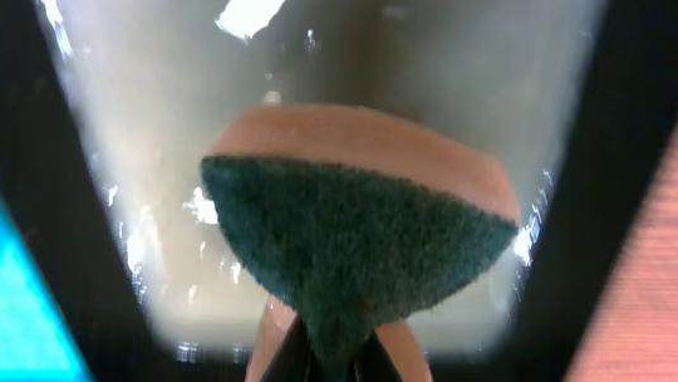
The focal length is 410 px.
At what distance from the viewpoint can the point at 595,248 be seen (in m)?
0.132

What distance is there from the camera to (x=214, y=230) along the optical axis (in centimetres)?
16.8

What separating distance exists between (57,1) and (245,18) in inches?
2.29

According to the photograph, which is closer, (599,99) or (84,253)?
(599,99)

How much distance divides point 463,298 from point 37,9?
195 millimetres

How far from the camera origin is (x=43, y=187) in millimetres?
129

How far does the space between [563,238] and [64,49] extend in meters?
0.183

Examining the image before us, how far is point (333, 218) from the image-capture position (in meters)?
0.066

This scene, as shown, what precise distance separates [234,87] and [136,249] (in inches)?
3.41

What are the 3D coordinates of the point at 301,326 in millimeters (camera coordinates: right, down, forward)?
(-8, 28, 85)

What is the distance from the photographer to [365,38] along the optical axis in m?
0.129

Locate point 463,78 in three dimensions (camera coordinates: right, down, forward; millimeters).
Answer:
(42, -38, 136)

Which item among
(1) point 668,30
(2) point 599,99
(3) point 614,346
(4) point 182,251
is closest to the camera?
(1) point 668,30

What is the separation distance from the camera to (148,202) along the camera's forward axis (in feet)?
0.527

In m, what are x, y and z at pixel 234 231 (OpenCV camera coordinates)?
(-0.018, 0.007, 0.072)

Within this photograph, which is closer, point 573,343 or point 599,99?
point 599,99

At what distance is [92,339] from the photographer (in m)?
0.157

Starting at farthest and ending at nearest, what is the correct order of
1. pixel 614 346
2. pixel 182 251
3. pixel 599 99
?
pixel 614 346
pixel 182 251
pixel 599 99

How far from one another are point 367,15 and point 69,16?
9.4cm

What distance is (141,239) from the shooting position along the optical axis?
17.0cm

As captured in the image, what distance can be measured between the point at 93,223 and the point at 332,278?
0.410 feet

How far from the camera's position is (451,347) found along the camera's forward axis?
0.205m
